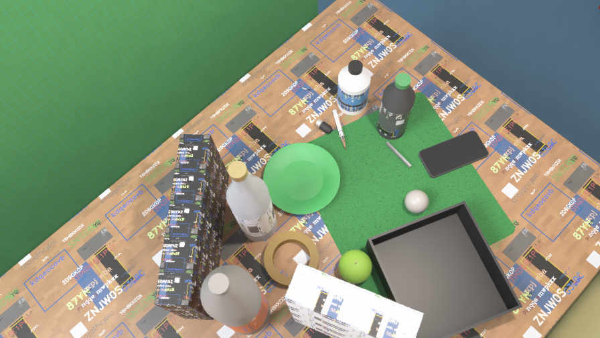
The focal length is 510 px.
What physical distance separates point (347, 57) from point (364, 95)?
0.557ft

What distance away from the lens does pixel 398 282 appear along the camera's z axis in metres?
1.025

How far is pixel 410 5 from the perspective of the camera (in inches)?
80.69

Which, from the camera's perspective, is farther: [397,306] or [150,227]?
[150,227]

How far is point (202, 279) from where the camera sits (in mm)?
920

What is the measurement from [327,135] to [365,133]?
0.086m

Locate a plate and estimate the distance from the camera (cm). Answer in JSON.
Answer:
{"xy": [302, 178], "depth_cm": 112.0}

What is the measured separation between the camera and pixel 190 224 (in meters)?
0.884

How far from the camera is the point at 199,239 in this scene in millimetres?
893

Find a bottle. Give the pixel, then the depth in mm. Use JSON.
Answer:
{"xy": [396, 107], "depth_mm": 1023}

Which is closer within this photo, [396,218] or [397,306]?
[397,306]

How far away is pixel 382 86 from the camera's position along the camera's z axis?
47.54 inches

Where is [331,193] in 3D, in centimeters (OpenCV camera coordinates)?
(6.6, 5.2, 109.2)

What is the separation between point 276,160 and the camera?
1.129m

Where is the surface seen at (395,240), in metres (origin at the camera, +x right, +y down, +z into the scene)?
(0.197, 0.147, 1.059)

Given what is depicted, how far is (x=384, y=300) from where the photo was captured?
2.407ft

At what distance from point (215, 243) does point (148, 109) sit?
47.7 centimetres

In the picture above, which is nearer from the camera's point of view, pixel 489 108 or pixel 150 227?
pixel 150 227

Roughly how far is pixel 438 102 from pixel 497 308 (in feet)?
1.539
